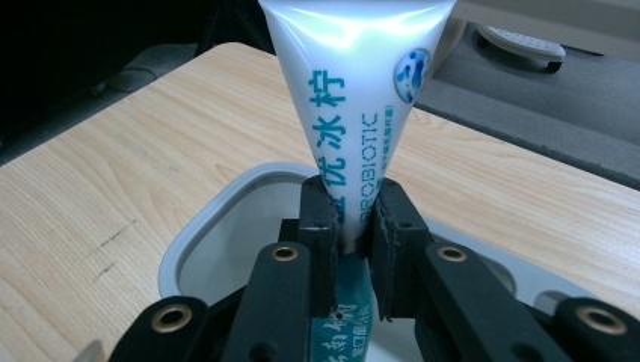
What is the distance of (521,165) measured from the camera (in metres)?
0.304

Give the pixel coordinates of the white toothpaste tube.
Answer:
[355,91]

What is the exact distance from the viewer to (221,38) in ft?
4.413

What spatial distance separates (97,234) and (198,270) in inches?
6.74

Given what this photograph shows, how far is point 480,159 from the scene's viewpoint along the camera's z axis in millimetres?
308

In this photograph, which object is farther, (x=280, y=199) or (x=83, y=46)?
(x=83, y=46)

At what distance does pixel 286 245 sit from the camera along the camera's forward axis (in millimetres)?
73

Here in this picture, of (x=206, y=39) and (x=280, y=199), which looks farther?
(x=206, y=39)

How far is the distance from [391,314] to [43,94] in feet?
4.941

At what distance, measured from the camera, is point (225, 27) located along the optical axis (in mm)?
1310

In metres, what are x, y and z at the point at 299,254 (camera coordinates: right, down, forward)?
(-0.004, 0.016, 0.071)

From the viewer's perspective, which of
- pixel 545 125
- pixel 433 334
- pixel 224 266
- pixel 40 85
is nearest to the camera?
pixel 433 334

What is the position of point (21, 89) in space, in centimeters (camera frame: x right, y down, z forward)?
(-100.2, -30.7, 109.9)

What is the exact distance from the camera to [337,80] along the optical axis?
6.5 cm

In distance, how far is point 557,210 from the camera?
0.271 metres

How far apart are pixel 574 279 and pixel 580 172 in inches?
4.68

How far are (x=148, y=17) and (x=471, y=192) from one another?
1.469 metres

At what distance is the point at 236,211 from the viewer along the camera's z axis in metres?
0.144
